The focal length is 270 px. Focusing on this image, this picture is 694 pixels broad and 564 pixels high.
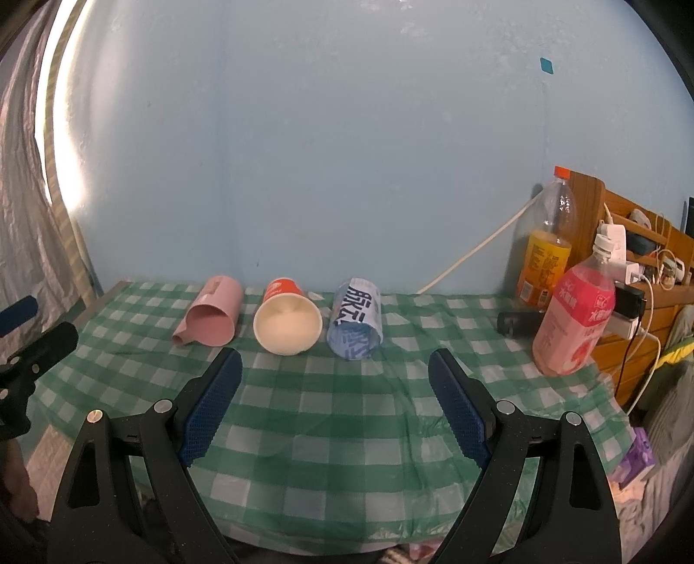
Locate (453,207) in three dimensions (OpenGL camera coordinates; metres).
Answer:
(0.188, 0.125, -0.396)

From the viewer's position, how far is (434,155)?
361 millimetres

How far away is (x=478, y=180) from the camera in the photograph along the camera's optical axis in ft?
1.212

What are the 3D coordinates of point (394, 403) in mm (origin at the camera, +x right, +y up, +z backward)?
(60, -134, -270)

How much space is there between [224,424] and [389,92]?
1.611 ft

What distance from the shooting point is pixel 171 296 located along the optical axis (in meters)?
0.455

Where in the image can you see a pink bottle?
[575, 321]

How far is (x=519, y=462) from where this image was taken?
4.4 cm

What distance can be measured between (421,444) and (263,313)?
238mm

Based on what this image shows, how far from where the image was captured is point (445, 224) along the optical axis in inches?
16.15

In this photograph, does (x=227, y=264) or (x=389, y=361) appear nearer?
(x=389, y=361)

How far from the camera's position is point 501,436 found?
0.055 meters

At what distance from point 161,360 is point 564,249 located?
63.4 cm

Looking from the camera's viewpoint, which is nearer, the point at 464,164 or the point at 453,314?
the point at 464,164

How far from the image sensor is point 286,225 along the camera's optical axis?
0.433m

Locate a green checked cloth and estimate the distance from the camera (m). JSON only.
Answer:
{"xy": [347, 456], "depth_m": 0.214}

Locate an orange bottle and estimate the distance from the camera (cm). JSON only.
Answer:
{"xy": [546, 257], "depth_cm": 32.6}

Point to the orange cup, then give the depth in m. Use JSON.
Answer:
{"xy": [289, 321], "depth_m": 0.344}

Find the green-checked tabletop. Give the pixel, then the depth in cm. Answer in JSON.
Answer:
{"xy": [329, 434], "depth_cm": 23.7}

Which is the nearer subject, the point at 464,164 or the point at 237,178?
the point at 464,164

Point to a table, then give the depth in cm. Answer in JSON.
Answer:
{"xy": [304, 425], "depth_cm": 24.6}

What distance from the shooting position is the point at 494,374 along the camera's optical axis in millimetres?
291

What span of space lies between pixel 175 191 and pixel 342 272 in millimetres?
355
